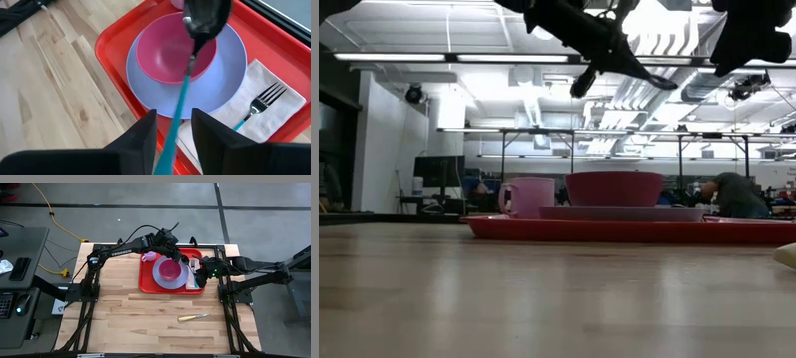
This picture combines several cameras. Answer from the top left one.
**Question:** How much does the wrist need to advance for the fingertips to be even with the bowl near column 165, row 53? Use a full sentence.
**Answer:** Measured along the approach axis, the fingertips are short of the bowl near column 165, row 53 by 26.8 centimeters.

